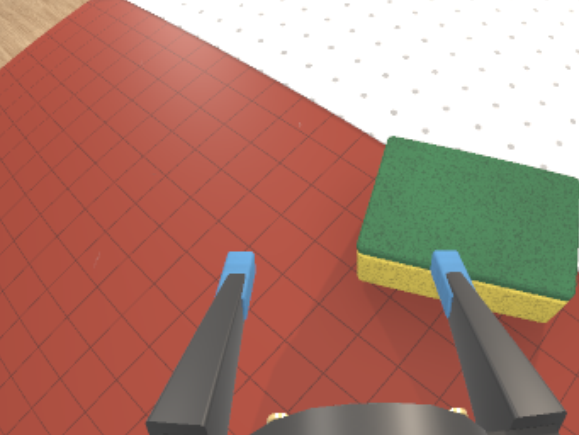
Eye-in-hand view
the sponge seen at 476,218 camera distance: 7.8 in
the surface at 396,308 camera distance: 8.7 in
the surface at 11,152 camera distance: 12.2 in
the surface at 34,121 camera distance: 12.7 in
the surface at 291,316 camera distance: 8.9 in
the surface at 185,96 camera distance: 12.2 in
